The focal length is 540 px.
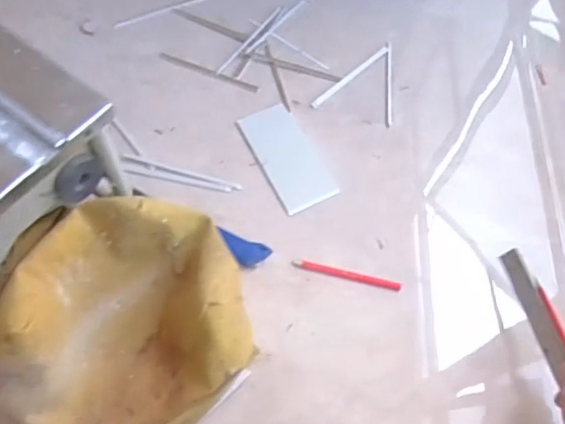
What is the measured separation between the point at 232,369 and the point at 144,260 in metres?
0.162

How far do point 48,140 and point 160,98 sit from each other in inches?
15.11

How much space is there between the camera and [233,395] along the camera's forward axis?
0.670m

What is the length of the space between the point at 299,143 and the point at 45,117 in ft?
1.380

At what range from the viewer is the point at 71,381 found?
59.3 cm

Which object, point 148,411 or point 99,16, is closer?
point 148,411

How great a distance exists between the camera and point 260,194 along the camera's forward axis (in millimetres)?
817

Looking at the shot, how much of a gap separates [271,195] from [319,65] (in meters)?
0.276

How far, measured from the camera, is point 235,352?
58.5 centimetres

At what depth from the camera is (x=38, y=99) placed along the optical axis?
53.2cm

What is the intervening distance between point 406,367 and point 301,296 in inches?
6.67

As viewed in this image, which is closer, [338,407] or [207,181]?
[338,407]

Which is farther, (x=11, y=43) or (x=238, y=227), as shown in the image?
(x=238, y=227)

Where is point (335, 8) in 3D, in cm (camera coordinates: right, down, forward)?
(10.3, -39.6, 105.0)

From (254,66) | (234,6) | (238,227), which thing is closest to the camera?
(238,227)

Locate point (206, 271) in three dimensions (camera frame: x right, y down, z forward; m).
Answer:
(-0.082, 0.064, 0.584)

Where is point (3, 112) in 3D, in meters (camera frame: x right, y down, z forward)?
(-0.268, -0.096, 0.523)

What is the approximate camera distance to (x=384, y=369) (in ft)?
2.370

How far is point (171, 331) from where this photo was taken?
0.608m

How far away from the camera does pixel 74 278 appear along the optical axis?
603 millimetres

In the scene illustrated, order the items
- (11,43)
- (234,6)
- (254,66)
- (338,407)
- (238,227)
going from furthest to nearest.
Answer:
(234,6)
(254,66)
(238,227)
(338,407)
(11,43)

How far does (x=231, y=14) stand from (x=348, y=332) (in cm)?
63.8

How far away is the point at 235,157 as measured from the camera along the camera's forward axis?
84.9 cm
